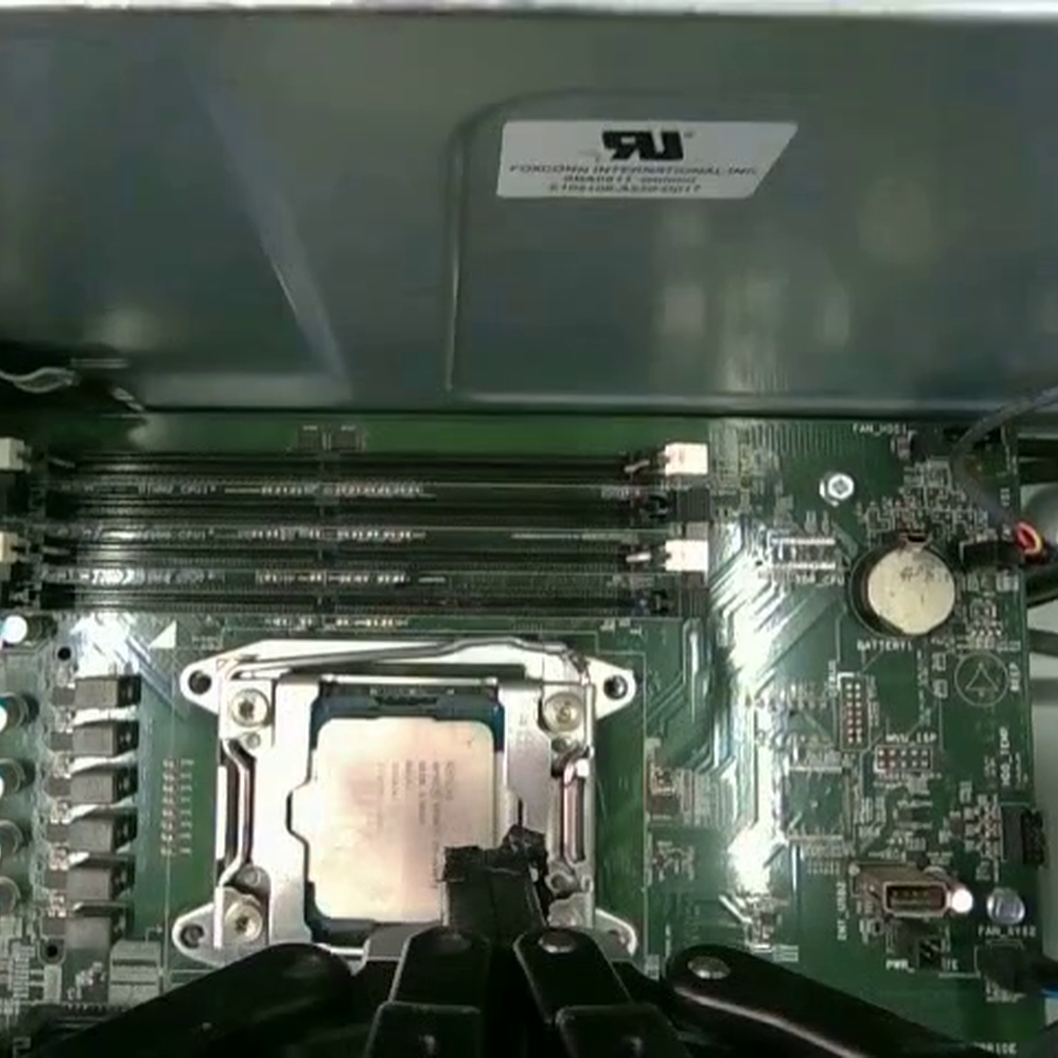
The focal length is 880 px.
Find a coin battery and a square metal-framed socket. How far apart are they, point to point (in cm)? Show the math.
Coin battery: at (904, 587), depth ≈ 19.7 cm
Square metal-framed socket: at (243, 761), depth ≈ 19.5 cm
Offset across the image ≈ 15.5 cm
Depth offset = 19.7 - 19.5 = 0.2 cm
Straight-line distance = √(offset across the image² + depth offset²) = √(15.5² + 0.2²) = 15.5 cm
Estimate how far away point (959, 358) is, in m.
0.167
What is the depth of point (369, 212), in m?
0.111
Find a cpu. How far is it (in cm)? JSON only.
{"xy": [389, 781], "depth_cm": 19.2}
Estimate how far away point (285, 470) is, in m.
0.205
